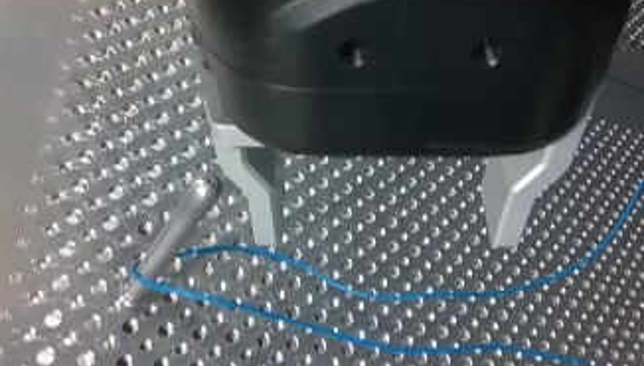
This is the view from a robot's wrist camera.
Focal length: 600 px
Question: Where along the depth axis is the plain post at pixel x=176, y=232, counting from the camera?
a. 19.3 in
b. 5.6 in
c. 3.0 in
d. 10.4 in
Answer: d

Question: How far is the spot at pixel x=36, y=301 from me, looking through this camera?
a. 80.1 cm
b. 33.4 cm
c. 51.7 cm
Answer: b

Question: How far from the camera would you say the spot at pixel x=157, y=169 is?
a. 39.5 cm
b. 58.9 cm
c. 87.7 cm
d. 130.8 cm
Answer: a

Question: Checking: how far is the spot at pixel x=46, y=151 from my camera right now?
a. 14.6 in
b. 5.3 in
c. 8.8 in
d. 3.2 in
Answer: a

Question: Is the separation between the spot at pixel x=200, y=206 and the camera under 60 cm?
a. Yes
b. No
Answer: a

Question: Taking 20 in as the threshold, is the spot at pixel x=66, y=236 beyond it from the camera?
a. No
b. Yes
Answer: a

